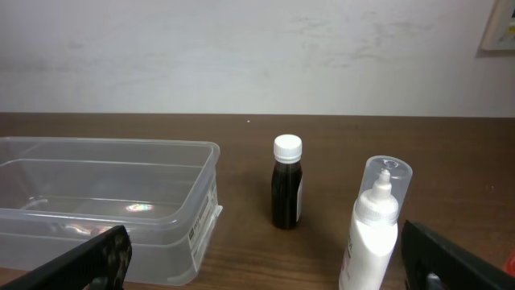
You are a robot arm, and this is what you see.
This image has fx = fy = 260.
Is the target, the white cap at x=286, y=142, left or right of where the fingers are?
right
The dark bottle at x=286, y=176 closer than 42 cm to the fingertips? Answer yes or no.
yes
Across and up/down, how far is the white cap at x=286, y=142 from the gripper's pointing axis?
3.2 cm right; 4.2 cm down
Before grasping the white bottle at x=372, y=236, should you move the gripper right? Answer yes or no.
yes
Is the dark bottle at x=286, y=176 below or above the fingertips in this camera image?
above
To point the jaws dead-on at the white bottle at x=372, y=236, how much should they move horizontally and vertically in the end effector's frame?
8.2 cm right; 6.3 cm down
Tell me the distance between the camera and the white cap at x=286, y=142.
27.7 cm
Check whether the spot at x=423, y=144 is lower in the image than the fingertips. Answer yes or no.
no
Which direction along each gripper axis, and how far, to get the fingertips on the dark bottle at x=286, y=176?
3.3 cm right; 7.9 cm down; 17.2 cm forward
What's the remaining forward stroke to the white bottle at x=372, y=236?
6.7 cm
